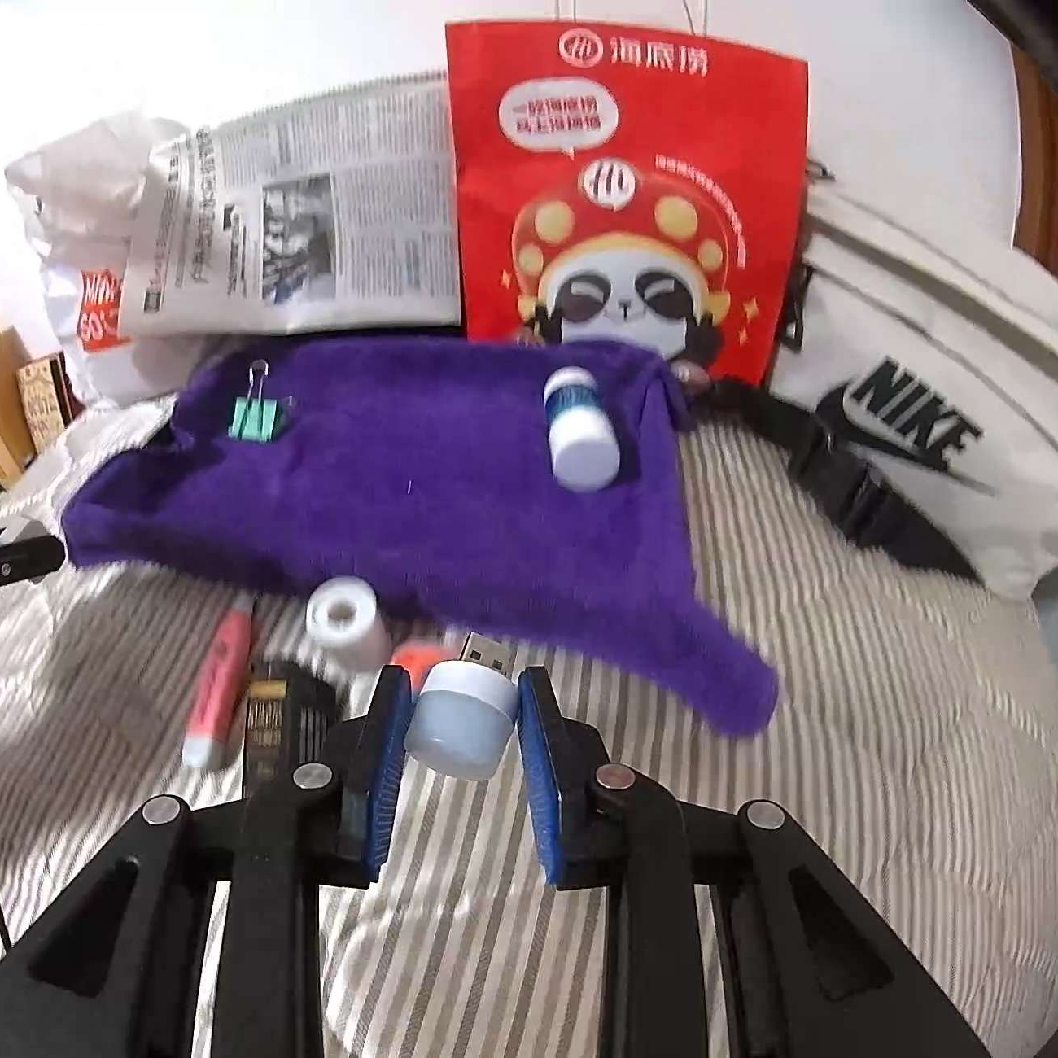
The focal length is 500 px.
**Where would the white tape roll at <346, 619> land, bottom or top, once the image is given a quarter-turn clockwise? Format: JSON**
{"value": "top"}

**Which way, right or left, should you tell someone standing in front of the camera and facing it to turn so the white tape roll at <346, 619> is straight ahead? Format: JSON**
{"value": "right"}

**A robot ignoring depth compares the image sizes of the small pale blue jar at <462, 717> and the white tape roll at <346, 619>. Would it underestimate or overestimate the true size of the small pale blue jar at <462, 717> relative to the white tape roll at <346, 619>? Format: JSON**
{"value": "overestimate"}

